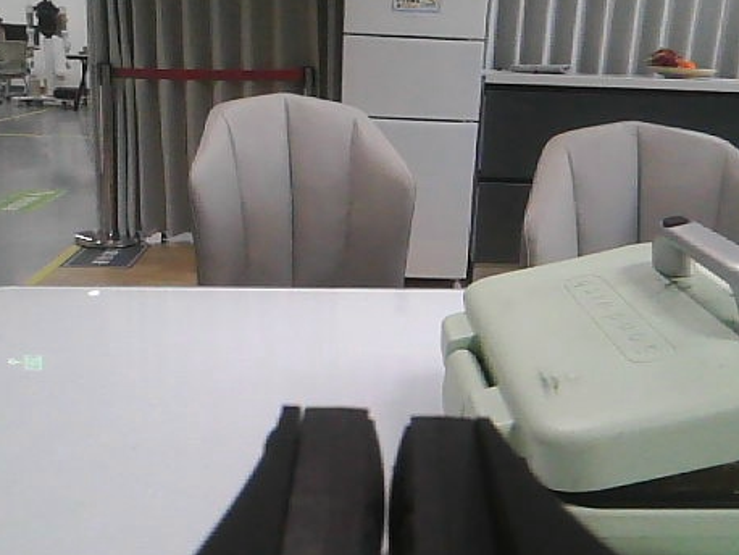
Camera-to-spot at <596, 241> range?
1.41 metres

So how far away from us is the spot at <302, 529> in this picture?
0.08 metres

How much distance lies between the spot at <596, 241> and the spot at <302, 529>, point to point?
1.39 metres

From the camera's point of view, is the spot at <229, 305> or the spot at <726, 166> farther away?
The spot at <726, 166>

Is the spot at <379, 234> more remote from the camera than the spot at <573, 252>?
Yes

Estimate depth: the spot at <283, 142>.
1.77 metres

